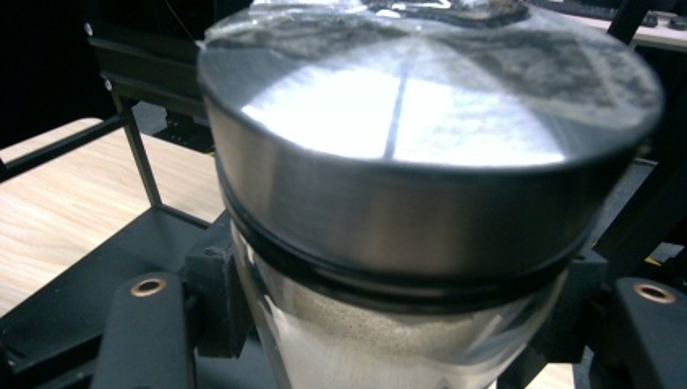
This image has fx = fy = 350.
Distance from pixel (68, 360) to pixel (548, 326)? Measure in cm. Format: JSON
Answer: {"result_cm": 9.4}
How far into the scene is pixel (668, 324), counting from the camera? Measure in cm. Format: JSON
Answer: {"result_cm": 5.7}
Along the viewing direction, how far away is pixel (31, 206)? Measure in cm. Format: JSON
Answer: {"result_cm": 42.1}
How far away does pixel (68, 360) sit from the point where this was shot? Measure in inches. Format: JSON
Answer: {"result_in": 2.4}
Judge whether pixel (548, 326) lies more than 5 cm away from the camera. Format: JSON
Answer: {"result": true}
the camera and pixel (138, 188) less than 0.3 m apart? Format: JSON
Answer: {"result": false}
